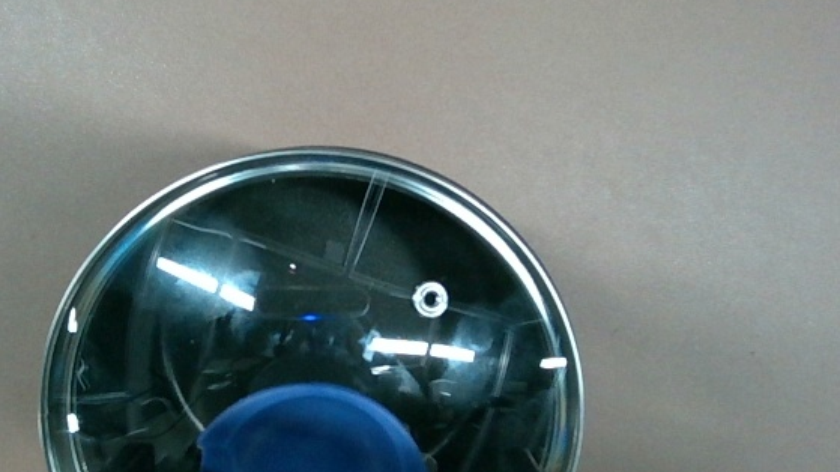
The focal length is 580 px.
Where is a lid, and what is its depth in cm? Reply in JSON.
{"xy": [340, 268], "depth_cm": 21.4}
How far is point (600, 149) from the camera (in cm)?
26.1
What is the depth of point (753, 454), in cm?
28.4
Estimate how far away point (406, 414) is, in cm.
21.4
